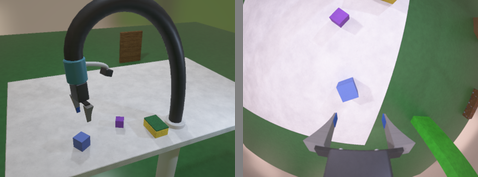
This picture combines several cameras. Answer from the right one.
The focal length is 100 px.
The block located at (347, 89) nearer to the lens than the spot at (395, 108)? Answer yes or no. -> Yes
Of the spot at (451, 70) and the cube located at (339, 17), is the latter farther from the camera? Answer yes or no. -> No
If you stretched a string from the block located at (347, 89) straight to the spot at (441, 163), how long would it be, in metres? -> Somewhere around 1.163 metres.
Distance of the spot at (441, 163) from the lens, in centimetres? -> About 51.7 centimetres from the camera.
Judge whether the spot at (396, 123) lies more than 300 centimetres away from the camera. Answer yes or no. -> No
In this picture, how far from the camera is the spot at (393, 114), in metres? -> 1.176 metres.
